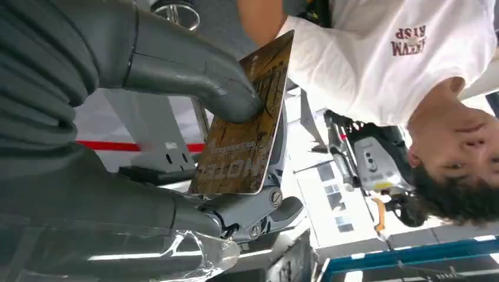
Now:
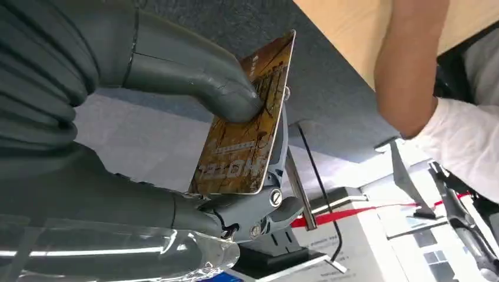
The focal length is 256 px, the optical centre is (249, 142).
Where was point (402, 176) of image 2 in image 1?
[311, 119]
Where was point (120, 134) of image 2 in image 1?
out of view
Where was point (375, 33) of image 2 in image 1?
out of view
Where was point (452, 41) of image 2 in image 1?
out of view
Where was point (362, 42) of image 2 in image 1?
out of view
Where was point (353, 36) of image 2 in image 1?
out of view
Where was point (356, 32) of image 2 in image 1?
out of view
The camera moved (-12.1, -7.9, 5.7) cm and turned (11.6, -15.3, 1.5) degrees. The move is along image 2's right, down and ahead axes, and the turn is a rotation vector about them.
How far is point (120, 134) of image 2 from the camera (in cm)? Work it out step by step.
In image 1: out of view, so can't triangulate
Estimated depth ≈ 171.2 cm
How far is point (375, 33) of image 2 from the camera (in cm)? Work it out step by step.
In image 1: out of view, so can't triangulate
Estimated depth ≈ 36.7 cm
